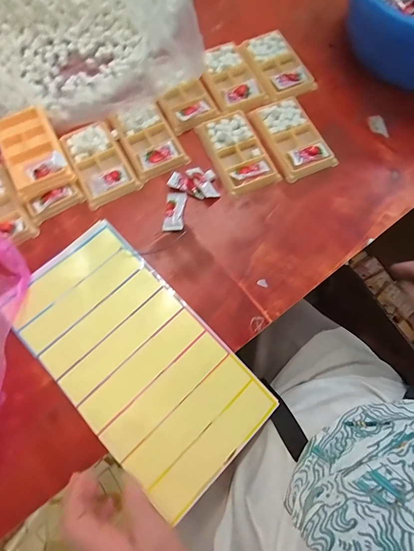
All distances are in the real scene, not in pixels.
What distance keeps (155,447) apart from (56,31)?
67.1 centimetres

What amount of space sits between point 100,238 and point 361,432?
381mm

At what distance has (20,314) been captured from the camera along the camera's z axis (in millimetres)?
396

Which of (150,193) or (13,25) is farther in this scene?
(13,25)

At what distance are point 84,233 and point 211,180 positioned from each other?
196mm

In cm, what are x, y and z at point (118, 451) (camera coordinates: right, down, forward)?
(-9.9, 19.7, 35.4)

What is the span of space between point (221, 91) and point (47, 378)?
48.1 centimetres

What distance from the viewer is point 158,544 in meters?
0.256

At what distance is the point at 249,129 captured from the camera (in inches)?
18.83

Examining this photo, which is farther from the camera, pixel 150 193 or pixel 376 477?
pixel 150 193

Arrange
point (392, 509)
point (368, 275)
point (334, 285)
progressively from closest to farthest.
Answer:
1. point (392, 509)
2. point (334, 285)
3. point (368, 275)

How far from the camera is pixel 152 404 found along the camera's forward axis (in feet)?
1.236

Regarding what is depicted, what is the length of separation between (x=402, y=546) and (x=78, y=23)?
30.69 inches

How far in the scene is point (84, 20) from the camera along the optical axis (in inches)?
21.66

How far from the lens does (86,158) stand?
1.549 feet

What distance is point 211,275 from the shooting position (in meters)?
0.419

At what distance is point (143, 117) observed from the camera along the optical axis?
49.1 cm

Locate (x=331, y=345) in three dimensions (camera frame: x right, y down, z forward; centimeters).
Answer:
(19.2, 10.8, 49.0)

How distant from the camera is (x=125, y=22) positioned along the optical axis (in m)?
0.540

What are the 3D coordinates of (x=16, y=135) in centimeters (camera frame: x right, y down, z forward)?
(-27.3, -20.0, 45.3)

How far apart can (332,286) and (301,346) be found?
13.39 inches

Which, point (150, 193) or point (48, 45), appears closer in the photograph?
point (150, 193)

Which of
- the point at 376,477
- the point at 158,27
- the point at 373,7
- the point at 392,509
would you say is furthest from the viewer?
the point at 158,27
